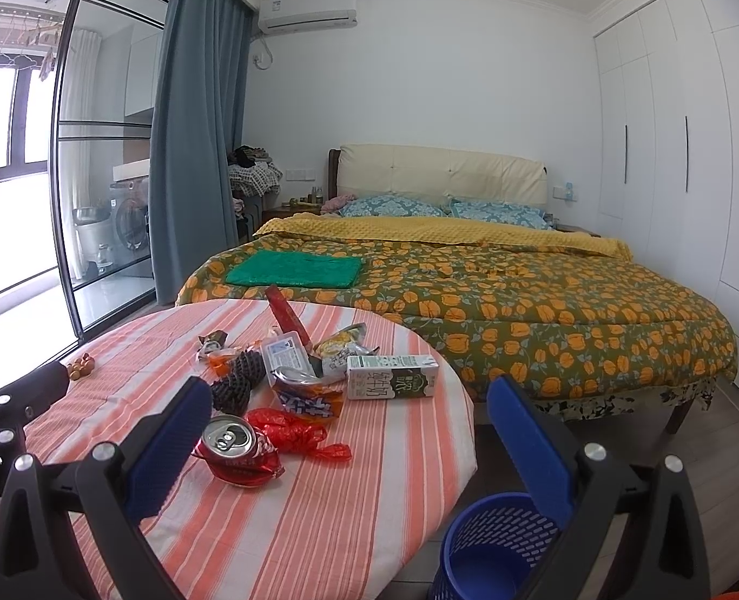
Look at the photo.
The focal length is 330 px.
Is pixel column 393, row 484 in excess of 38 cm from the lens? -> no
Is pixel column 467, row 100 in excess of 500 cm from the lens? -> no
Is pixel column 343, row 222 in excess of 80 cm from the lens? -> yes
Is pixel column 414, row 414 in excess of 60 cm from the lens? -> no
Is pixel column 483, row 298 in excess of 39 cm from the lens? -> yes
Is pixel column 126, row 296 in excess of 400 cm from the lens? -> no
